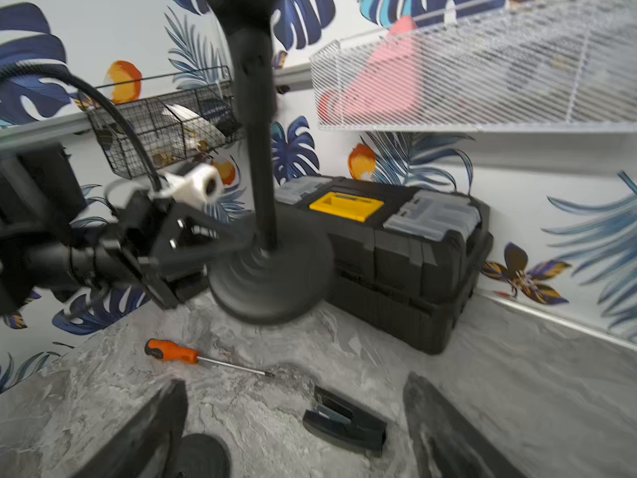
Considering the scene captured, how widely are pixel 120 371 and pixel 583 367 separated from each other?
0.739m

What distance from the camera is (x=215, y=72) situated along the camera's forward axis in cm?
71.5

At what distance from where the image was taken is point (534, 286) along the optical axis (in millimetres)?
517

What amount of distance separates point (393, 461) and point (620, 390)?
0.302 m

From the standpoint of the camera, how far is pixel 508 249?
51.5cm

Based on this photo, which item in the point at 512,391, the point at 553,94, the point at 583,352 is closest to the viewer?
the point at 553,94

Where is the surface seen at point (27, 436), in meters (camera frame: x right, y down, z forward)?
(-0.462, 0.293, 0.418)

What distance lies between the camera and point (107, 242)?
0.702ft

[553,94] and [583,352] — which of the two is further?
[583,352]

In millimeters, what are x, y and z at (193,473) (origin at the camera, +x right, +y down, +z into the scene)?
(-154, 268, 339)

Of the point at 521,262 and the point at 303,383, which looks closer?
the point at 303,383

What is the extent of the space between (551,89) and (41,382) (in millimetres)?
875

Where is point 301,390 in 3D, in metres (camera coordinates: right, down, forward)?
(-0.028, 0.215, 0.433)

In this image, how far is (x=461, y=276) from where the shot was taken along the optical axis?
1.338ft

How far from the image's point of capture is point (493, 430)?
36.5 cm

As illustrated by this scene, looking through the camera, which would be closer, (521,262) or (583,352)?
(583,352)

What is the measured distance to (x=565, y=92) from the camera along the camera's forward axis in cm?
28.3

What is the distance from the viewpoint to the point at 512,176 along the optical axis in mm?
458

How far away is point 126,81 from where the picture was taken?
22.06 inches

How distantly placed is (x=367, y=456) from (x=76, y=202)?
40.5 centimetres

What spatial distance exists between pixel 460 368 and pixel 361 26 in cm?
54.1

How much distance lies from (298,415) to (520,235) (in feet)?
1.450

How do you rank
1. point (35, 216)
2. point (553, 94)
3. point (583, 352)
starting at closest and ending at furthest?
point (35, 216)
point (553, 94)
point (583, 352)
